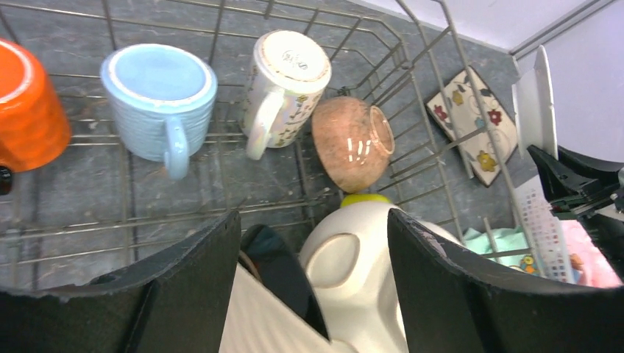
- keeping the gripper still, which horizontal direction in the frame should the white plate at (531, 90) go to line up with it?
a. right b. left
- b
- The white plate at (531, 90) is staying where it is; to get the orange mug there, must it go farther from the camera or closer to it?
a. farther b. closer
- a
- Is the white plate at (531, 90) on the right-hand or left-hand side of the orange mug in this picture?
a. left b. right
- b
